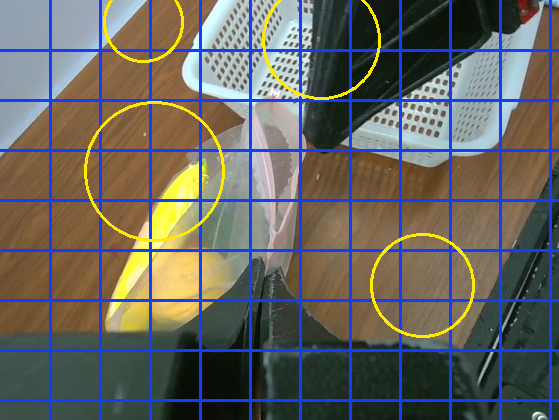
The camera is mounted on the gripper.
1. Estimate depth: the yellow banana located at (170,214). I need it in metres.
0.274
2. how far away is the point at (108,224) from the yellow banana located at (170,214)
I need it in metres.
0.241
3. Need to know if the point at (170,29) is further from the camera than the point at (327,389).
Yes.
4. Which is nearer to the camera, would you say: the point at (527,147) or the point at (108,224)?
point at (527,147)
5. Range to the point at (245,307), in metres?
0.095
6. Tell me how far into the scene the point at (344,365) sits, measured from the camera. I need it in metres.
0.033
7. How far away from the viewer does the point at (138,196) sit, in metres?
0.472
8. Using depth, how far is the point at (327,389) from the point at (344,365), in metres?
0.003
